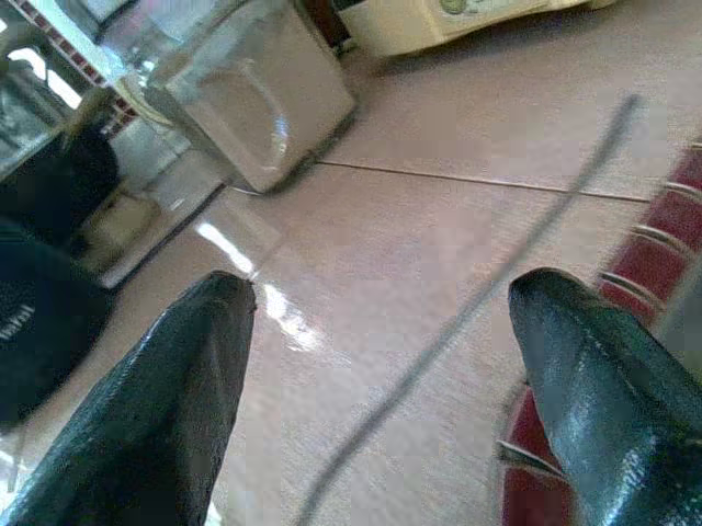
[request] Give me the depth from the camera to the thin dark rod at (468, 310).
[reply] 15.3 centimeters or so.
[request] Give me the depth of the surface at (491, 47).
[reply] 28.7 centimeters or so.
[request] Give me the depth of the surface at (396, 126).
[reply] 29.0 centimeters or so.
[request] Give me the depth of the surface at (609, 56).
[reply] 20.7 centimeters or so.
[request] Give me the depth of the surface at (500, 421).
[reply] 11.9 centimeters or so.
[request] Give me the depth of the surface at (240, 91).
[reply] 28.8 centimeters or so.
